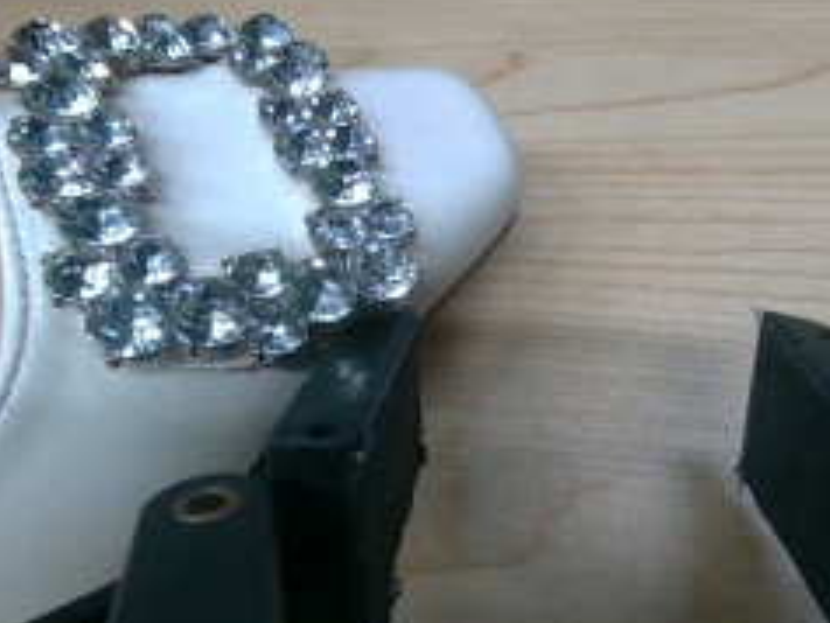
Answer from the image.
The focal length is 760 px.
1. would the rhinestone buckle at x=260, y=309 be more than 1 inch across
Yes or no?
Yes.
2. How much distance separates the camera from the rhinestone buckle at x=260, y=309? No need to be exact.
4 inches.
